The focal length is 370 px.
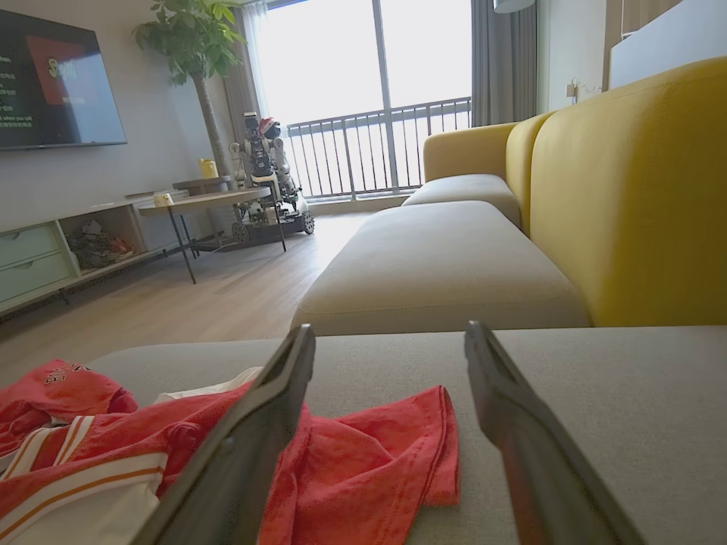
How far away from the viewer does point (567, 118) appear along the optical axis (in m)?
0.919

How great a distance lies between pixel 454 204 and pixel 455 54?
2.193 meters

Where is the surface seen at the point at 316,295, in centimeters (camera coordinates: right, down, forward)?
(-9.2, 4.7, 76.7)

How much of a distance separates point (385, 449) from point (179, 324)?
5.128ft

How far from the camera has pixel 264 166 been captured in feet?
8.930

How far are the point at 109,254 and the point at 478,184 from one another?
7.064 feet

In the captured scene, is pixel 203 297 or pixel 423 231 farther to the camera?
pixel 203 297

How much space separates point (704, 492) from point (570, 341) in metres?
0.199

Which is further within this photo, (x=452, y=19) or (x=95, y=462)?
(x=452, y=19)

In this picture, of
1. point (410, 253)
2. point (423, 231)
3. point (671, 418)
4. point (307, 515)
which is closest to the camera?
point (307, 515)

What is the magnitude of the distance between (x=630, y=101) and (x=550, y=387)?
1.579ft

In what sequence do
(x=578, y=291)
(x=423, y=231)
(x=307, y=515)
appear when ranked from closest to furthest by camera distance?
(x=307, y=515), (x=578, y=291), (x=423, y=231)

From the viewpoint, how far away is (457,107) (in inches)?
122.77

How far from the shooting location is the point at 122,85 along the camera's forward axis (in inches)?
97.75

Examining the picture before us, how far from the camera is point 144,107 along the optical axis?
263.4 cm

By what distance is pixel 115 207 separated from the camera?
86.78 inches

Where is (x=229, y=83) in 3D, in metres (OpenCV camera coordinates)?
(-1.186, -1.687, 3.390)

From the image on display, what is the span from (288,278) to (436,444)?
1.776 m

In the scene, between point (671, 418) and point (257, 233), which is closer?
point (671, 418)

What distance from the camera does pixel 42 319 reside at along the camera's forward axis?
1.972 metres

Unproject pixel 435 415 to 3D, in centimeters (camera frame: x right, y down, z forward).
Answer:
(5.6, 11.1, 28.9)

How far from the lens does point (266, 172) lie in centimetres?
273.5

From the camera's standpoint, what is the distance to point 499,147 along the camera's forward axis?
230.5cm
